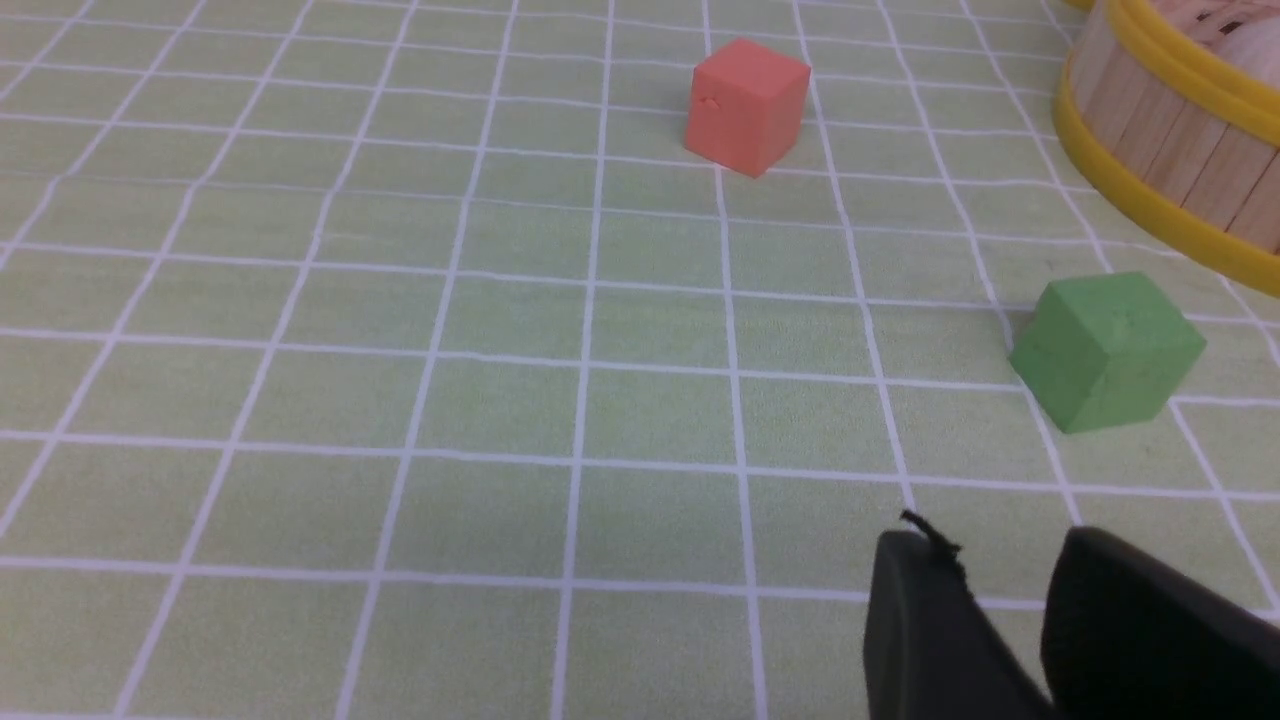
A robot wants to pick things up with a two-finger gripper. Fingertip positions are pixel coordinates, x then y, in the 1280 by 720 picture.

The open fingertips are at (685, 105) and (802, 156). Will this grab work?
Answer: Yes

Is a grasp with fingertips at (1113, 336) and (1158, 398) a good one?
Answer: No

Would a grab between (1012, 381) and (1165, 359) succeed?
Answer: Yes

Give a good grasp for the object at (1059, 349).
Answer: [[979, 350], [1207, 405]]

